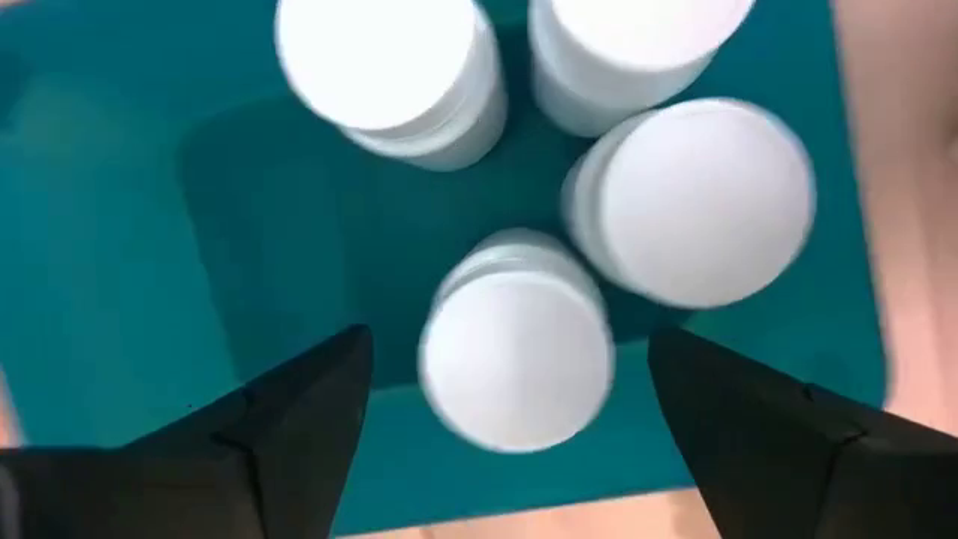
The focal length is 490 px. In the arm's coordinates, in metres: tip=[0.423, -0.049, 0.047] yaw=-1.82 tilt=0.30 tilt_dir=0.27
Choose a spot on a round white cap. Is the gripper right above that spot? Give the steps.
Round white cap: pixel (517, 342)
Where the gripper would land: (523, 350)
Error right in the picture ~ 0.000 m
Error up in the picture ~ 0.004 m
Picture right, in the arm's axes = (cos(yaw), sin(yaw)) = (cos(-1.82), sin(-1.82)) = (-0.247, -0.969)
Picture up, in the arm's axes = (-sin(yaw), cos(yaw)) = (0.969, -0.247)
Move = error right * picture right + error up * picture up = 0.000 * (-0.247, -0.969) + 0.004 * (0.969, -0.247) = (0.004, -0.001) m
New position = tip + move = (0.423, -0.049) + (0.004, -0.001) = (0.427, -0.050) m
Length of the move = sqrt(0.004**2 + (-0.001)**2) = 0.004 m
Lined up (within 0.02 m)? 0.004 < 0.02, so yes
